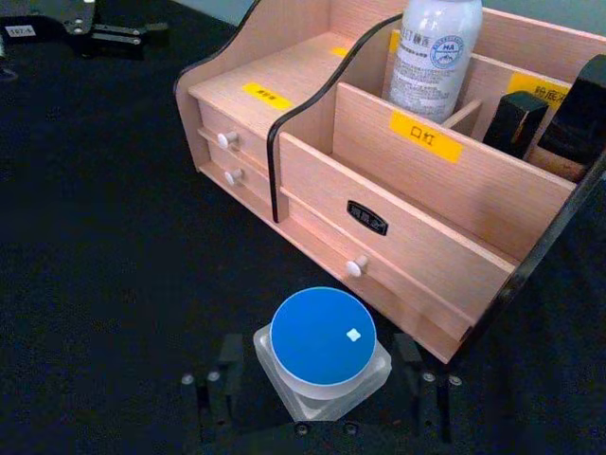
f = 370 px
point (79, 235) range from camera: 31 centimetres
lens-to-point (35, 388) distance: 23 centimetres
measured depth of point (153, 135): 40 centimetres
depth at point (304, 219): 29 centimetres
